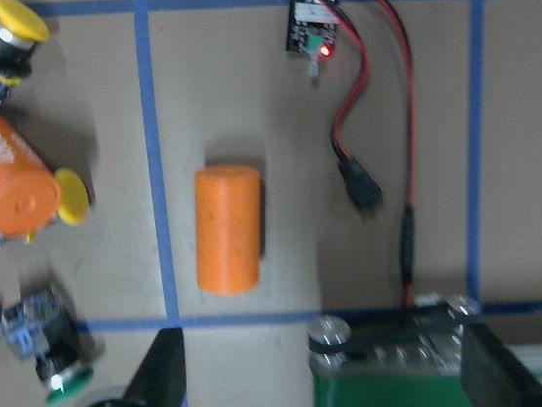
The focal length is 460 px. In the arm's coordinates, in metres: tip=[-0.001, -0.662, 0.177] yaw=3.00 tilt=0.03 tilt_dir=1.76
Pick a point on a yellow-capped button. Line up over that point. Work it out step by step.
Yellow-capped button: pixel (16, 16)
Going straight down, the gripper lands at: (298, 211)
Offset right in the image ~ -0.184 m
Offset up in the image ~ 0.143 m
Image right, in the arm's axes = (cos(yaw), sin(yaw)) = (cos(3.00), sin(3.00)) = (-0.990, 0.141)
Image up, in the arm's axes = (-sin(yaw), cos(yaw)) = (-0.141, -0.990)
Move = offset right * image right + offset up * image up = -0.184 * (-0.990, 0.141) + 0.143 * (-0.141, -0.990) = (0.162, -0.168) m
Target = tip + move = (-0.001, -0.662) + (0.162, -0.168) = (0.161, -0.830) m
Length of the move = sqrt(0.162**2 + (-0.168)**2) = 0.233 m
Lined up before moving (within 0.02 m)? 0.233 >= 0.02, so no
